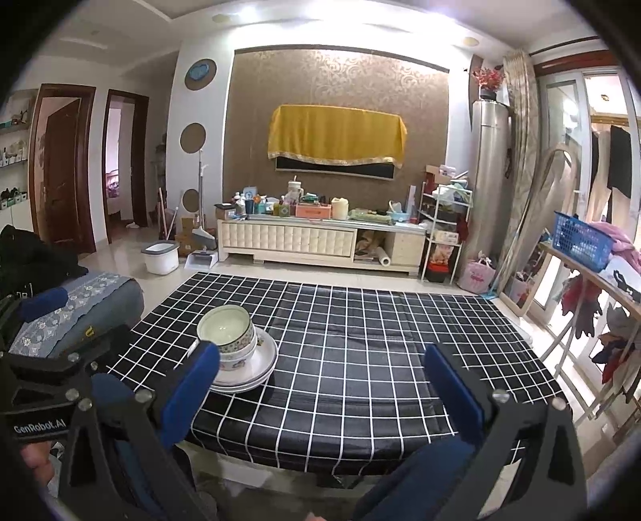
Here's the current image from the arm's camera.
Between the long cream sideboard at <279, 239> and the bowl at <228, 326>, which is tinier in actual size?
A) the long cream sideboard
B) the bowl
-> B
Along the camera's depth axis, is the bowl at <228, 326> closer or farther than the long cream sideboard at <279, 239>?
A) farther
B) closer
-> B
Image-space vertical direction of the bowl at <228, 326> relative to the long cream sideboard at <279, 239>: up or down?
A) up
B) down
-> B
